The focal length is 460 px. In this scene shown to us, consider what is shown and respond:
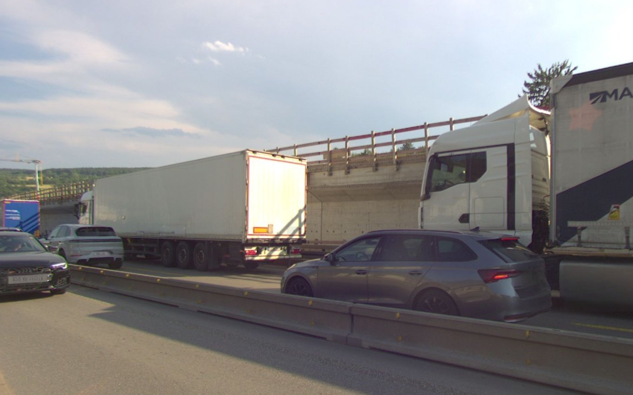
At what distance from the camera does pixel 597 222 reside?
7.12 metres

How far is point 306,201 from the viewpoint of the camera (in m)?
16.0

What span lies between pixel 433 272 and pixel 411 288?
1.32ft

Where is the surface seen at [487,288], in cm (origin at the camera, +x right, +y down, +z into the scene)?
(204, 105, 528)

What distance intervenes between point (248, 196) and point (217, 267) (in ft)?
10.2

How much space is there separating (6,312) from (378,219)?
14.7 meters

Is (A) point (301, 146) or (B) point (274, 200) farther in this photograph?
(A) point (301, 146)

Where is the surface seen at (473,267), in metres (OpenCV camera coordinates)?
(1.96, 0.84, 5.53)

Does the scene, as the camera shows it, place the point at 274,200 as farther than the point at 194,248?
No

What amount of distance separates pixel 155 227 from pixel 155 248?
2.83 ft

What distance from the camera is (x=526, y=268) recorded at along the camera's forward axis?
5.17 metres

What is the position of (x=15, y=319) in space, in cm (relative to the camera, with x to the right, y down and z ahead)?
(-504, 202, 807)

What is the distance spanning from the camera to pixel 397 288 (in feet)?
20.3

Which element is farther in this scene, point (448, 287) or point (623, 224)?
point (623, 224)

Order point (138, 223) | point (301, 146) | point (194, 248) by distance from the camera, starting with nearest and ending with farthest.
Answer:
point (194, 248) < point (138, 223) < point (301, 146)

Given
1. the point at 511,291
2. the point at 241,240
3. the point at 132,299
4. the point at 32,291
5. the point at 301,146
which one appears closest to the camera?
the point at 511,291

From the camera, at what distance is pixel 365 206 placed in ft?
69.8

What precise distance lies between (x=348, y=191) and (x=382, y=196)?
5.59ft

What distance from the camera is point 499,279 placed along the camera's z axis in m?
5.22

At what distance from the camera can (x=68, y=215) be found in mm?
53496

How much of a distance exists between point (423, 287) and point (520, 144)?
12.7 ft

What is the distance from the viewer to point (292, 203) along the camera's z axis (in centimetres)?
1554

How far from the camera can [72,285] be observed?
1308 centimetres
